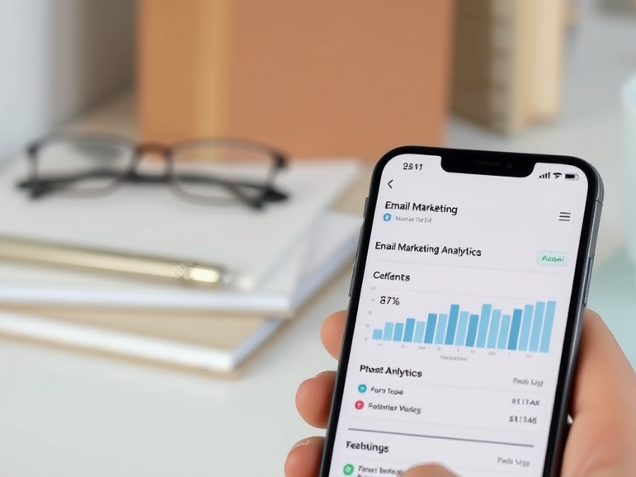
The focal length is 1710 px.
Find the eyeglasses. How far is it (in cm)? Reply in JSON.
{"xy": [171, 168], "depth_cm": 85.2}
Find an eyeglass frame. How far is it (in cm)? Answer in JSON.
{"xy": [164, 174], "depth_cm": 84.3}
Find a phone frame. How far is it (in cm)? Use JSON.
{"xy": [570, 336], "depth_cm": 57.1}
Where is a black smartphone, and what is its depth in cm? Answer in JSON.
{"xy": [459, 332], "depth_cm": 58.2}
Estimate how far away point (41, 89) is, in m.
0.93
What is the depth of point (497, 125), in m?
0.94
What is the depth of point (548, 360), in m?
0.57
